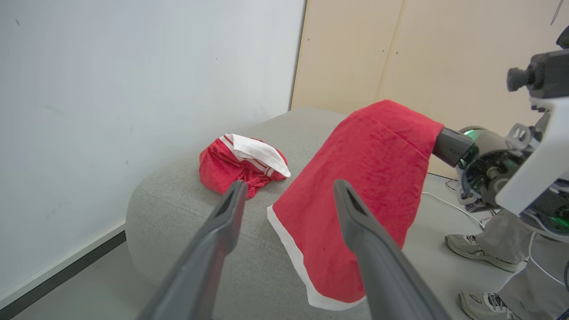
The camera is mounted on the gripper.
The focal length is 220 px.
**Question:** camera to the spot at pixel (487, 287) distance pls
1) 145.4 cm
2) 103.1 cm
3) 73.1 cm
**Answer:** 3

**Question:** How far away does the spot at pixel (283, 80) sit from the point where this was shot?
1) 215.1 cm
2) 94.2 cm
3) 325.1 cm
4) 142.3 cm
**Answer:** 4

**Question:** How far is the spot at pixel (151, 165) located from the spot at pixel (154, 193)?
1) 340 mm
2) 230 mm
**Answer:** 1

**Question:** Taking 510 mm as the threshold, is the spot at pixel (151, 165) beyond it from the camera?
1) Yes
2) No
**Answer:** 1

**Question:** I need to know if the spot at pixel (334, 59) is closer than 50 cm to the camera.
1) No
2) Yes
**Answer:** 1

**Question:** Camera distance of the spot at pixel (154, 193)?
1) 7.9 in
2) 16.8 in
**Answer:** 2

